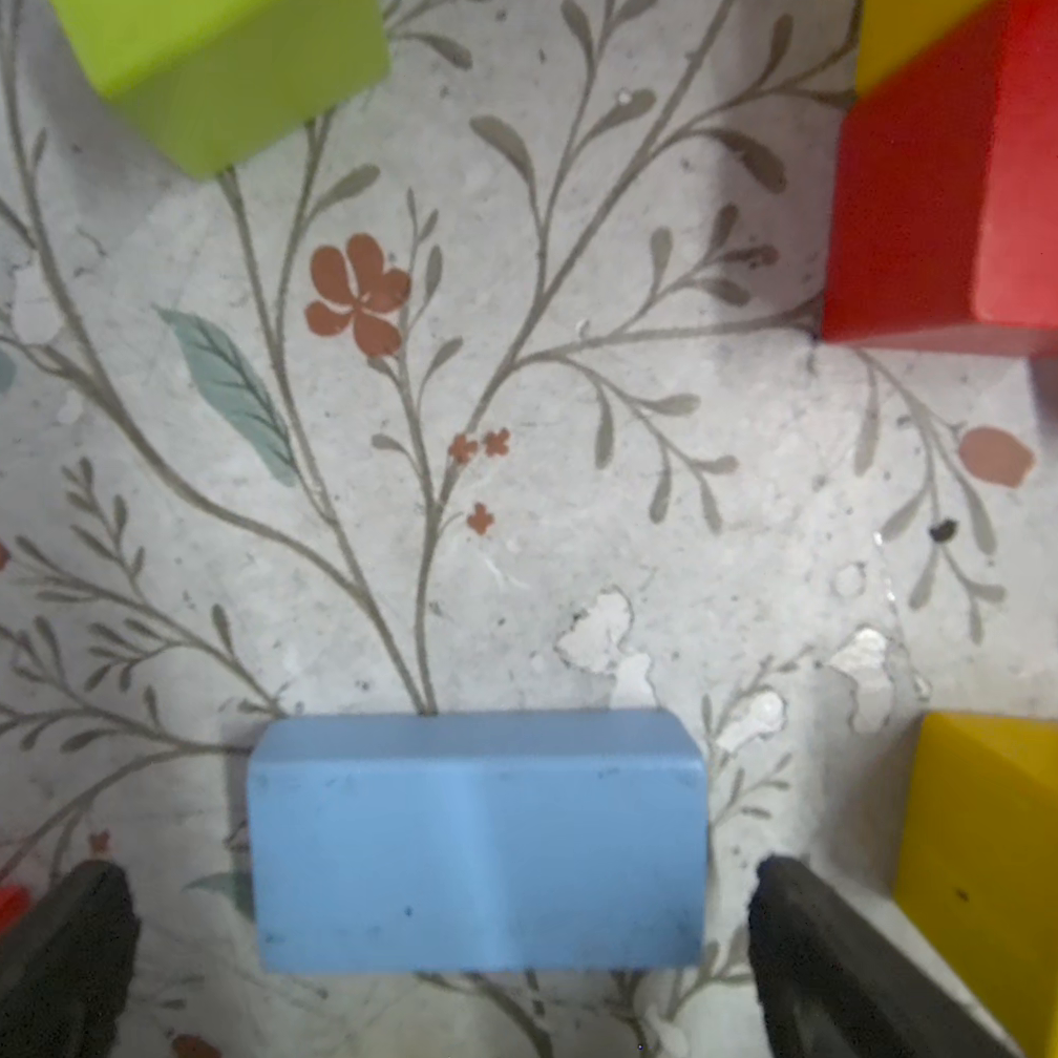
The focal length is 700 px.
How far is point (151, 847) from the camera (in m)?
0.11
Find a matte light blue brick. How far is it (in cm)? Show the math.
Position in the image: (480, 843)
Opposite edges: (250, 846), (708, 838)
Size in pixels = sqrt((708 - 250)^2 + (846 - 838)^2) = 458 px
Physical size: about 6.2 cm
Depth = focal length * physical size / size in pixels = 700 * 6.2 / 458 = 9.5 cm
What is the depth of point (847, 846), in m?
0.10
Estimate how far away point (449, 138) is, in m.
0.09
